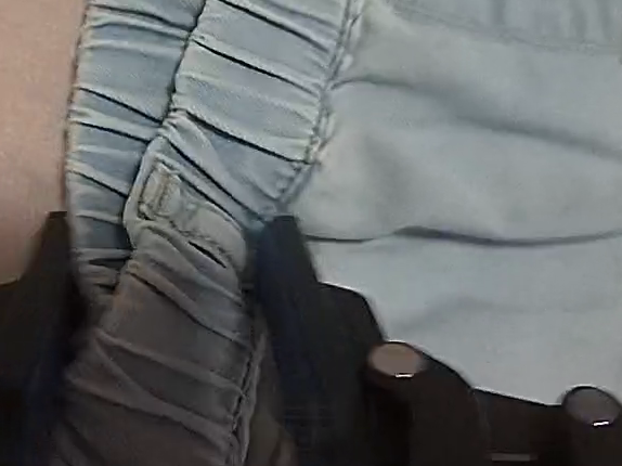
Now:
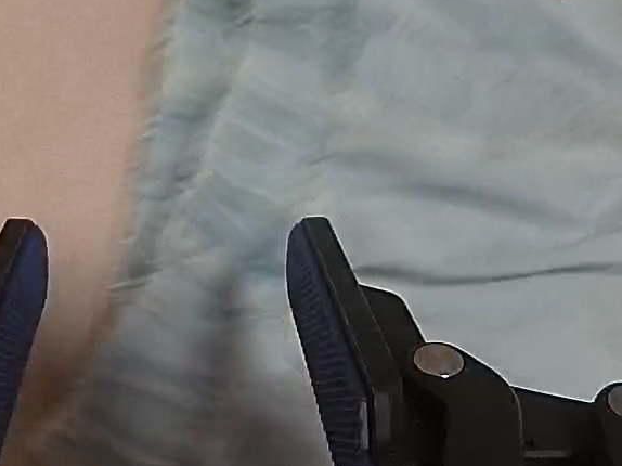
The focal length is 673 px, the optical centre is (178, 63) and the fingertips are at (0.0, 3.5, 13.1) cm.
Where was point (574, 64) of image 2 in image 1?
out of view
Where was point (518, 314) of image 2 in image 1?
[591, 280]
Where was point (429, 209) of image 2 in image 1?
[481, 153]
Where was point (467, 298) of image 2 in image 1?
[539, 263]
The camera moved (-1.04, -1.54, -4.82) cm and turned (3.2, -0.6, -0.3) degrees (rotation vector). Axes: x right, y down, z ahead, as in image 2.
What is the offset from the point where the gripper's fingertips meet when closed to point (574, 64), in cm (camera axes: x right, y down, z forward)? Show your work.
In image 1: out of view, so can't triangulate
Estimated depth ≈ 21.9 cm
Right of the camera ≈ 14.7 cm
Down from the camera ≈ 0.0 cm
Offset = (right, down, depth) - fingertips = (14.7, 0.0, 21.9) - (0.0, 3.5, 13.1) = (14.7, -3.5, 8.8) cm
Between the fingers? no
